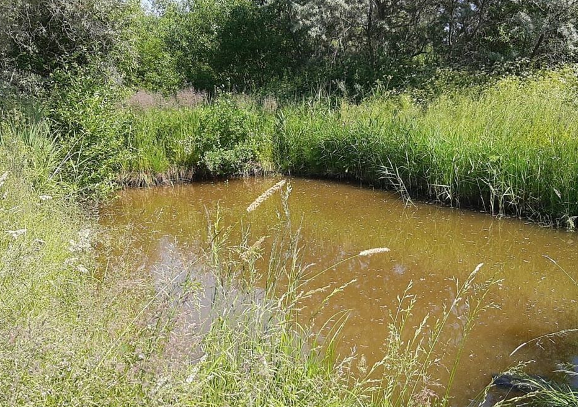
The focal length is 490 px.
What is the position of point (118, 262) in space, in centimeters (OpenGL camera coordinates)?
(-139, -48, -416)

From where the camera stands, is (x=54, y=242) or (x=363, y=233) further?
(x=363, y=233)

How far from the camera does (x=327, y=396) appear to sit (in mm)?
2256

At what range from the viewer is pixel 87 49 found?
11.4 meters

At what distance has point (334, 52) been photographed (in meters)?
14.2

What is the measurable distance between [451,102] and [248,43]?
29.0ft

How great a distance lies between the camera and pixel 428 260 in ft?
16.8

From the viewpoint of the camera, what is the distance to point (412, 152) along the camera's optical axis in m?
7.55

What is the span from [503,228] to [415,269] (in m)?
1.89

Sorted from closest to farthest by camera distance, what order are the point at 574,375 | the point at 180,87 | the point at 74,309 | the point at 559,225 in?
the point at 74,309, the point at 574,375, the point at 559,225, the point at 180,87

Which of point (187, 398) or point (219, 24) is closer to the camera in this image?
point (187, 398)

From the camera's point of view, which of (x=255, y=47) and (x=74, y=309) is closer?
(x=74, y=309)

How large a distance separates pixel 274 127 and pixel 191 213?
3242mm

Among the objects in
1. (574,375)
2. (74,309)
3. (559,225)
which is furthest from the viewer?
(559,225)

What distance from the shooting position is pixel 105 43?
11.6 meters

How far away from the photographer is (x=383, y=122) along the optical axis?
27.3ft

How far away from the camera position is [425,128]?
7.61m

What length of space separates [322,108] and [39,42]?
21.2 feet

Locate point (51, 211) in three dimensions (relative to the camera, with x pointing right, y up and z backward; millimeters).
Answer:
(-2029, -62, -4401)

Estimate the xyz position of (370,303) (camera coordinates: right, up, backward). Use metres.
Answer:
(0.69, -0.84, -4.09)

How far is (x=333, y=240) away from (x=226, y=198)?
262 centimetres

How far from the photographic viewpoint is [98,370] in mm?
1550

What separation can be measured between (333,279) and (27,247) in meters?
2.73
